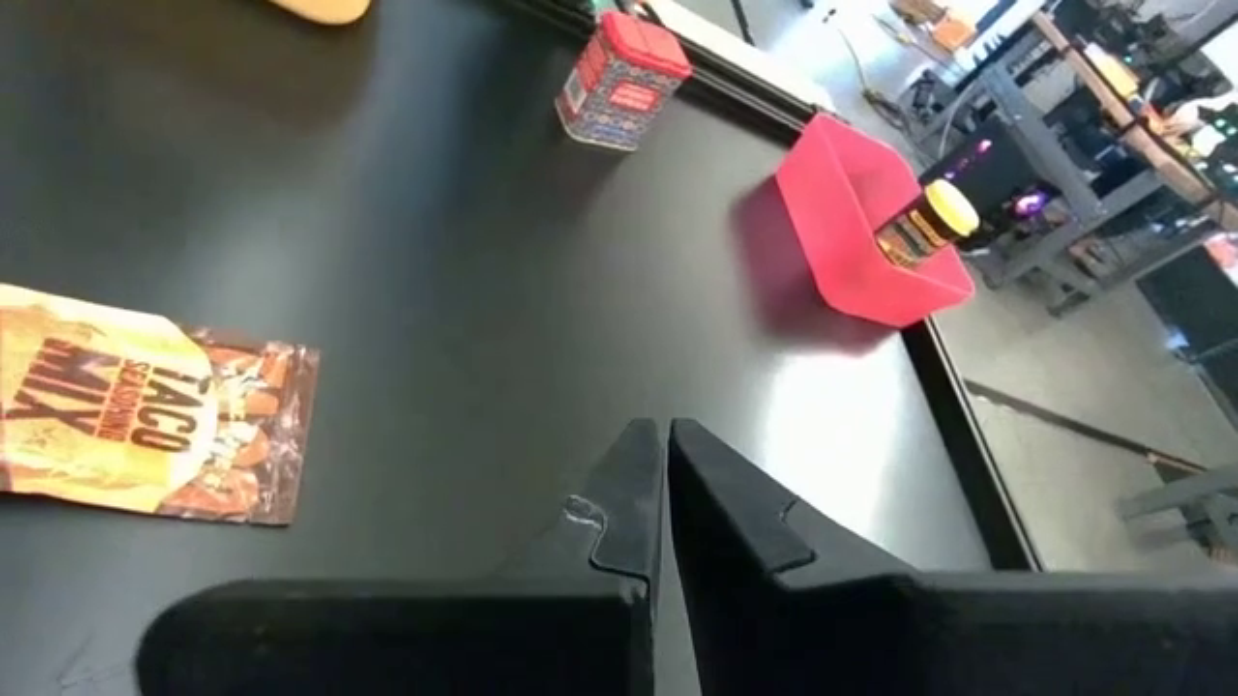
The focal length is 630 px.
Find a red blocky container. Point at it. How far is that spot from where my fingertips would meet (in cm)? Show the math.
Where the fingertips would meet: pixel (677, 451), depth ~ 10.9 cm
Red blocky container: pixel (844, 194), depth ~ 51.9 cm
Ahead = object depth - fingertip depth = 51.9 - 10.9 = 41.0 cm
Right of the fingertips ~ 17.8 cm
Down from the fingertips ~ -14.2 cm
Total distance = sqrt(ahead**2 + right**2 + down**2) = sqrt(41.0**2 + 17.8**2 + (-14.2)**2) = 46.9 cm
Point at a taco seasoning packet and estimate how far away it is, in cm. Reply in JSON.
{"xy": [157, 406], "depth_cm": 23.0}
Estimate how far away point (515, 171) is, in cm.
41.8
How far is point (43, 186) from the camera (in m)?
0.258
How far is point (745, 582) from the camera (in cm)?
6.7
